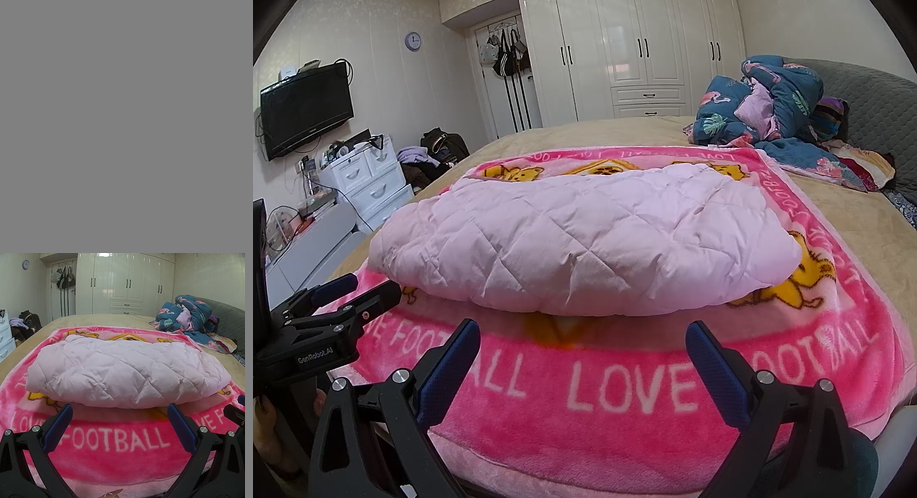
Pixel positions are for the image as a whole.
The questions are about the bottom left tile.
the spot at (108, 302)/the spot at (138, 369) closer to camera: the spot at (138, 369)
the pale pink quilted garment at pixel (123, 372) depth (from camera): 23.0 cm
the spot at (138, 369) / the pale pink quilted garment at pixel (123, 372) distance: 3.3 cm
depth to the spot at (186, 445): 6.7 cm
